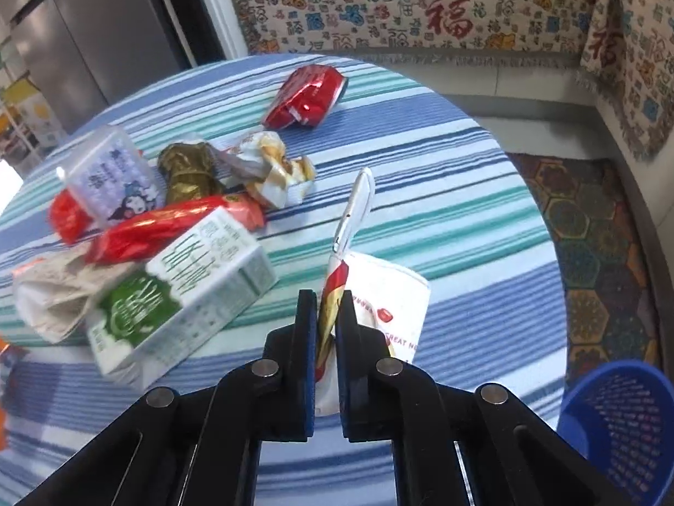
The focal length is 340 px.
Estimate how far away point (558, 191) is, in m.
0.746
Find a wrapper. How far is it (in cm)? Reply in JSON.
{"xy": [310, 92], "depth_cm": 25.8}
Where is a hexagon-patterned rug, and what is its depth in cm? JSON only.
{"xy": [581, 198], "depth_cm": 71.3}
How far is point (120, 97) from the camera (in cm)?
107.0
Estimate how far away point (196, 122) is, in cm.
34.9
